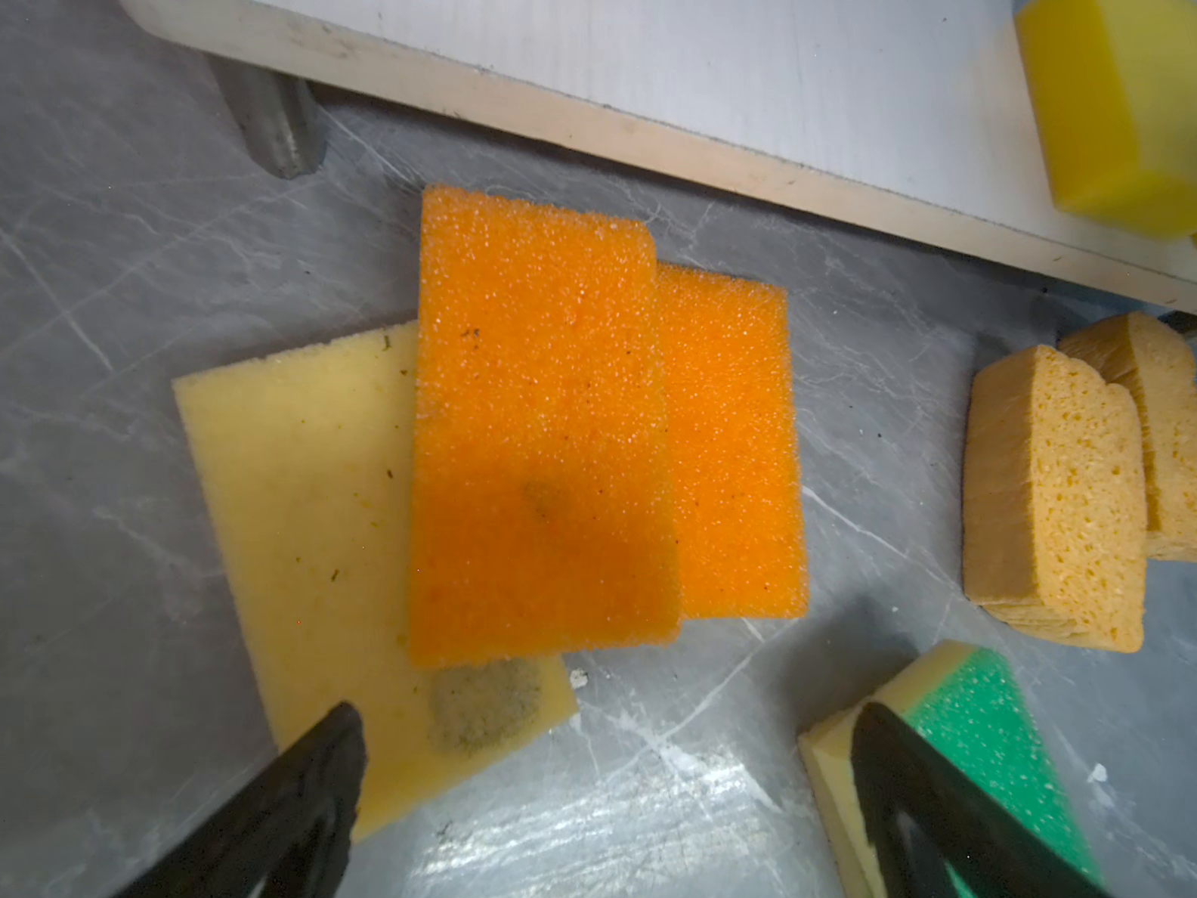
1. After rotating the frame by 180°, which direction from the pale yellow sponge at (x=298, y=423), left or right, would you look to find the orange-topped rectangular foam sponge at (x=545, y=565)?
left
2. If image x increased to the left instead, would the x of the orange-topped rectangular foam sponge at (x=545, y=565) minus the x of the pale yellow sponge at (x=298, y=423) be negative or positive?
negative
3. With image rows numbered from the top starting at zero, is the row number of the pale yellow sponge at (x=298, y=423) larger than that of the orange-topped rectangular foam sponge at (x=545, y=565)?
no
